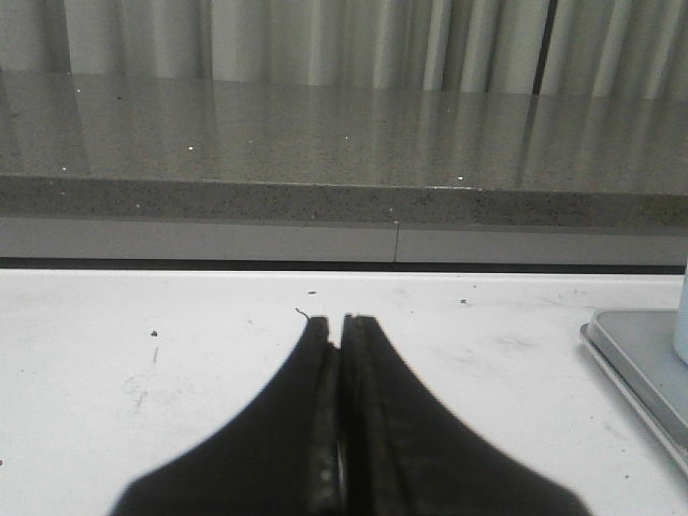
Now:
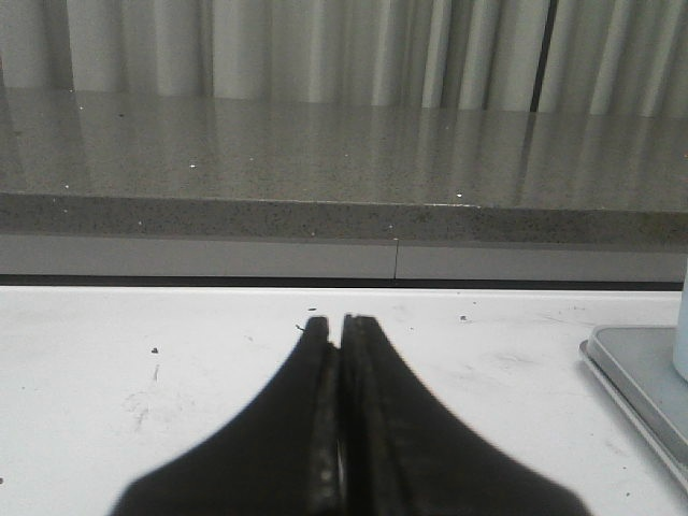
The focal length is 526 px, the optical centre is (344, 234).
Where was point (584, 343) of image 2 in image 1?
[584, 326]
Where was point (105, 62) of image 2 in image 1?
[103, 44]
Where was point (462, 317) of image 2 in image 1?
[463, 301]
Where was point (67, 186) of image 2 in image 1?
[64, 168]
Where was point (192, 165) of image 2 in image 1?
[191, 147]
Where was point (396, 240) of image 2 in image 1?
[396, 223]
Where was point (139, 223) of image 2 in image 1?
[137, 205]
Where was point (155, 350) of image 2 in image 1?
[154, 333]
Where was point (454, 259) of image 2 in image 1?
[454, 243]
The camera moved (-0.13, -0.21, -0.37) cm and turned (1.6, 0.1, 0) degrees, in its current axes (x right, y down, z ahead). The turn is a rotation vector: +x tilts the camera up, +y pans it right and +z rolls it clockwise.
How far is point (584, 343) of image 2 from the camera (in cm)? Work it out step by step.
In image 1: (584, 326)
Lens distortion: small
Corrected for the turn = (584, 326) rotated by (-1.6, -0.1, 0) degrees = (584, 341)
Disparity in y = 341 − 343 = -2 px, too small to triangulate
Estimated depth ≈ 43.5 cm
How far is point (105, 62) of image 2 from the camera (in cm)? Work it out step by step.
In image 1: (103, 44)
Lens distortion: small
Corrected for the turn = (103, 44) rotated by (-1.6, -0.1, 0) degrees = (104, 60)
Disparity in y = 60 − 62 = -2 px, too small to triangulate
Estimated depth ≈ 103.0 cm
